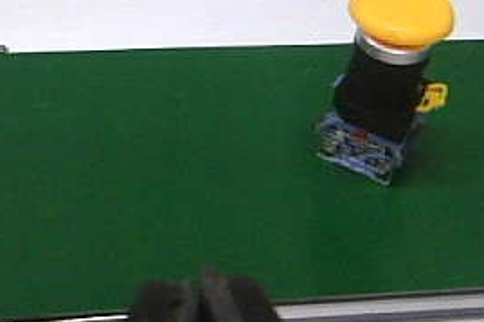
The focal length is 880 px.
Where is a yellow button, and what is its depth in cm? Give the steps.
Position in the image: (403, 13)
Edges: (351, 13), (452, 13)
Span in pixels = 452 − 351 = 101 px
Physical span ≈ 3.6 cm
Depth = focal length × physical span ÷ span in pixels = 880 × 3.6 ÷ 101 = 31.4 cm
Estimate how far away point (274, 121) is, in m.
0.383
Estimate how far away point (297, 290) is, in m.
0.315
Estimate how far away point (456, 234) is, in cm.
34.0
